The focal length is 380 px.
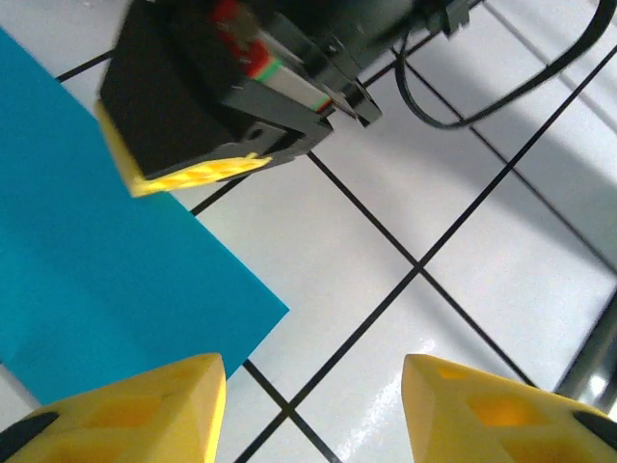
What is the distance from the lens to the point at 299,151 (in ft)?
0.488

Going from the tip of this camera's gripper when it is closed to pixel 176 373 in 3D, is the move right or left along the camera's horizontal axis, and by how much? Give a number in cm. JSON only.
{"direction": "left", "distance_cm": 2.8}

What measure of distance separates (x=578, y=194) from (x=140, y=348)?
278 millimetres

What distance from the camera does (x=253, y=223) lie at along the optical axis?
0.643ft

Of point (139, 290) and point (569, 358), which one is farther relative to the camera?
point (569, 358)

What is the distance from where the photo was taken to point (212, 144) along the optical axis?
4.49 inches

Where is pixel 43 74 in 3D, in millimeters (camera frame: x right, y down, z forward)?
(-136, -82, 195)

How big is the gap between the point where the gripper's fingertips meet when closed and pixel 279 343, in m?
0.090

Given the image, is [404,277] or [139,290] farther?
[404,277]

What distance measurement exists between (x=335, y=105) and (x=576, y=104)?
24.4 cm

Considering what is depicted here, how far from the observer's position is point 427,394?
0.077 m

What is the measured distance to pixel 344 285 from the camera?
0.196 metres

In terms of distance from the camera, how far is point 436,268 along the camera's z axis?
21.1 cm

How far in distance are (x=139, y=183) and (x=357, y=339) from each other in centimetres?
12.3

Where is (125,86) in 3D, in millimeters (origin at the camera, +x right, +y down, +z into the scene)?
(-60, -49, 125)

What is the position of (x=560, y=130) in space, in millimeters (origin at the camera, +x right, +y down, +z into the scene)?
(178, -72, 265)

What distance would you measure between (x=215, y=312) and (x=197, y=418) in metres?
0.105

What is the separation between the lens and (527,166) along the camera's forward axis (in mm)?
248

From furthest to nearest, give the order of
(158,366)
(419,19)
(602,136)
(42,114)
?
(602,136) > (42,114) > (158,366) > (419,19)

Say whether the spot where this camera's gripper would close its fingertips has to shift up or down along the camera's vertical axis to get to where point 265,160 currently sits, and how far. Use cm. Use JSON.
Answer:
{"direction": "up", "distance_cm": 6.2}

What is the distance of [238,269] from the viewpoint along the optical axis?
18.4 cm

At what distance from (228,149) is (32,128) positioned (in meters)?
0.132

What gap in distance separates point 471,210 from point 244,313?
147mm

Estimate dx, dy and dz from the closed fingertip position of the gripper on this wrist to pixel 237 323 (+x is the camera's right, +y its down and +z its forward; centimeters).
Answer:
(-3.3, 0.7, 8.2)

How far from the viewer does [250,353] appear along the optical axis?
0.173m

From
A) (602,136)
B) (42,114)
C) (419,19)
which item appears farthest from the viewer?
(602,136)

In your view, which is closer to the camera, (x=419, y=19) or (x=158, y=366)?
(x=419, y=19)
